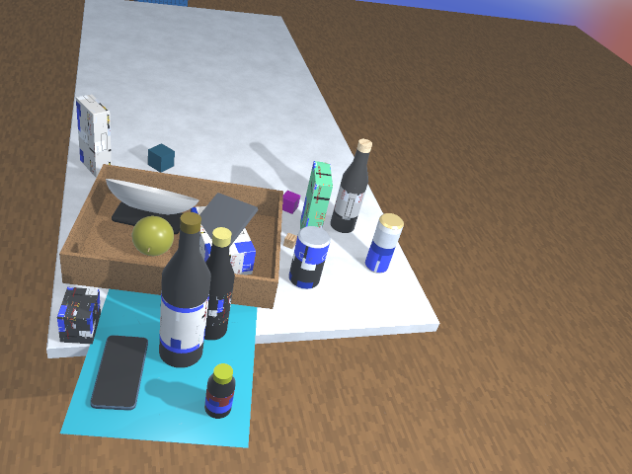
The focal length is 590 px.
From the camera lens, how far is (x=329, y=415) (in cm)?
202.2

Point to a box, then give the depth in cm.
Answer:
(79, 315), 98.4 cm

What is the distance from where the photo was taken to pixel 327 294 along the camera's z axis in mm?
1229

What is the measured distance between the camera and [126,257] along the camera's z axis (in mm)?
1197

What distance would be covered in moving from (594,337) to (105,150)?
2196 millimetres

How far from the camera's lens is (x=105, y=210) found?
1292mm

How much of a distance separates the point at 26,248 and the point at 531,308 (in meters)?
2.15

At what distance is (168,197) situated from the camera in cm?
114.8

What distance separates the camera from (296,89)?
1.94 metres

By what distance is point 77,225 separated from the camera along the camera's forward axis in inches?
44.68

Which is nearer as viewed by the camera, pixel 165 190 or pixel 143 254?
pixel 143 254

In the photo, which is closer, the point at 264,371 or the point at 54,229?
the point at 264,371

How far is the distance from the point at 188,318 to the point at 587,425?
1.84 meters

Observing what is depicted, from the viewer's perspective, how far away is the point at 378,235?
125.2 cm

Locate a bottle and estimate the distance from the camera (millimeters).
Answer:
(185,298), 913 millimeters

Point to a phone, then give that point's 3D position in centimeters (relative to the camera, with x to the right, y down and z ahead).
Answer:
[119,373], at (-32.4, 22.6, 98.0)

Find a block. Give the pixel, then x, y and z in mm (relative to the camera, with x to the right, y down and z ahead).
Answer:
(161, 157), at (-369, -190, 1415)

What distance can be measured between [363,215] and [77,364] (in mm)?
1158

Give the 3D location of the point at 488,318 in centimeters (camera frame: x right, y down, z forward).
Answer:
(74.2, 35.1, 254.8)

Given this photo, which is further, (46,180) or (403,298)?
(46,180)

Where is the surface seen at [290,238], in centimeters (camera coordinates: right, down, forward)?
(-5.6, 0.3, 131.0)
